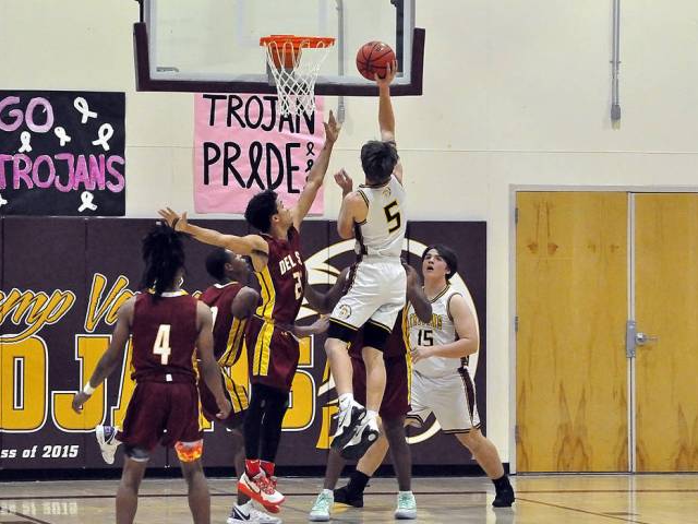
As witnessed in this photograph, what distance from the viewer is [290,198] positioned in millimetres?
21529

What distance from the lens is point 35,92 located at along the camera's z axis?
2095cm

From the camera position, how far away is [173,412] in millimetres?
12759

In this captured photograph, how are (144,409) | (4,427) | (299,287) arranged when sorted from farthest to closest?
(4,427)
(299,287)
(144,409)

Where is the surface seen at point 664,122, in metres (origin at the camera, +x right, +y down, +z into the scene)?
(2.94, -1.29, 22.69)

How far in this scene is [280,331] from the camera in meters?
15.2

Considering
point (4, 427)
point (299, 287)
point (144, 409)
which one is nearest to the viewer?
point (144, 409)

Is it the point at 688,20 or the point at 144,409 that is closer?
the point at 144,409

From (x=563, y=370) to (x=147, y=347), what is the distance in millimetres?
10034

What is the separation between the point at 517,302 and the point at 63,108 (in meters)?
4.51

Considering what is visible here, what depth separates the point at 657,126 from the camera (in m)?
22.7

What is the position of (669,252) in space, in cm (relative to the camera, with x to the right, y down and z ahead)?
(297, -9, 2264)

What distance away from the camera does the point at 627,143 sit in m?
22.6

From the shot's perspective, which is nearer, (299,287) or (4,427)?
(299,287)

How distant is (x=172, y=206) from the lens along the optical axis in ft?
70.0

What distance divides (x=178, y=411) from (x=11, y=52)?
8828 mm

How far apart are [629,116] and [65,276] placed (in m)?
5.51

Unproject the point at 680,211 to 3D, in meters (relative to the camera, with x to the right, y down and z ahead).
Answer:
(3.08, -0.47, 22.66)

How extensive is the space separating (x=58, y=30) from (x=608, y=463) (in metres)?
6.36

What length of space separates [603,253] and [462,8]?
2.61 metres

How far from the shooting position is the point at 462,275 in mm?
21992

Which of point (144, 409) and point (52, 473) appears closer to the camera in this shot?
point (144, 409)

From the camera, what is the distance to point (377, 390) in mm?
14995
